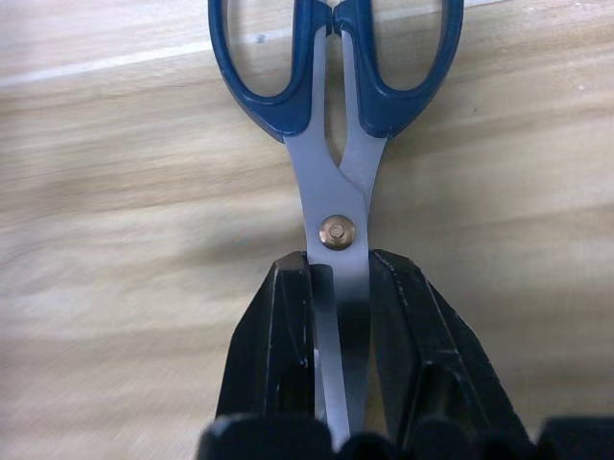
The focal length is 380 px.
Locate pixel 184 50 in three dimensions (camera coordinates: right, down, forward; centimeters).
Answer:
(-4.1, -6.2, 12.7)

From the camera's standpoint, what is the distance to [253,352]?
6.8 cm

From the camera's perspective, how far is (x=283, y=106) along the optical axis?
0.105m

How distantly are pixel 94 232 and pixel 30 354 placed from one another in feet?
0.149

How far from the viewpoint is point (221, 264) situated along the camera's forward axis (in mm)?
121

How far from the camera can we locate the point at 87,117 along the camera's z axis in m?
0.128

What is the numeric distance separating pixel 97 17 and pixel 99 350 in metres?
0.114

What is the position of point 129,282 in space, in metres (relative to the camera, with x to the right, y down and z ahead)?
(-0.058, 0.017, 0.123)

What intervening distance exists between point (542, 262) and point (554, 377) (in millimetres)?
33

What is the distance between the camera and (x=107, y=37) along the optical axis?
129 mm

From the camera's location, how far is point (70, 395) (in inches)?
4.77

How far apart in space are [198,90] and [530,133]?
0.107 m

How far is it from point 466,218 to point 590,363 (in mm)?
54

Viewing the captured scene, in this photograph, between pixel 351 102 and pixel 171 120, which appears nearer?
pixel 351 102

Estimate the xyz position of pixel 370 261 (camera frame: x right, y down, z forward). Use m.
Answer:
(0.017, 0.008, 0.098)

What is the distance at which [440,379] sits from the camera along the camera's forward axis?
0.210 ft

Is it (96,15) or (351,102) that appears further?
(96,15)

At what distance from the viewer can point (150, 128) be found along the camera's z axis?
126mm

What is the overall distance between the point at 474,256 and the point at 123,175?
0.116m

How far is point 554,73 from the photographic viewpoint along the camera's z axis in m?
0.116
